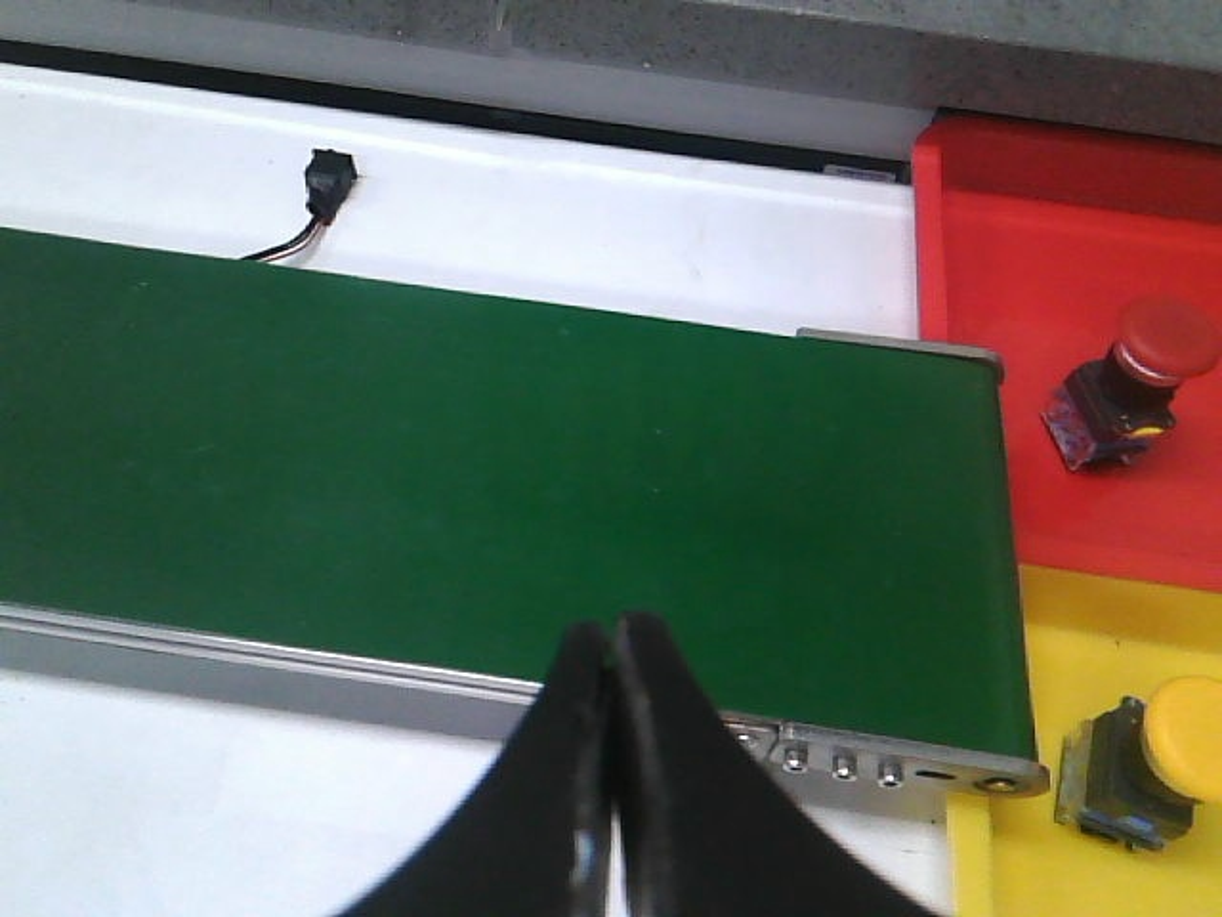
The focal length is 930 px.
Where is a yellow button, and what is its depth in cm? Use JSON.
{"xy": [1180, 734], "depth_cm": 27.8}
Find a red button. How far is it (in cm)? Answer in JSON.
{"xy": [1169, 335], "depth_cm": 34.8}
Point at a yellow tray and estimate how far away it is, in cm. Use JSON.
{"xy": [1104, 639], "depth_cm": 35.9}
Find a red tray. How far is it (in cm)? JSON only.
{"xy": [1051, 228], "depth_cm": 48.2}
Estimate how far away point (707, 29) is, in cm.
43.7
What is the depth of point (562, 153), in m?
0.503
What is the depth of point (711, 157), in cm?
50.9
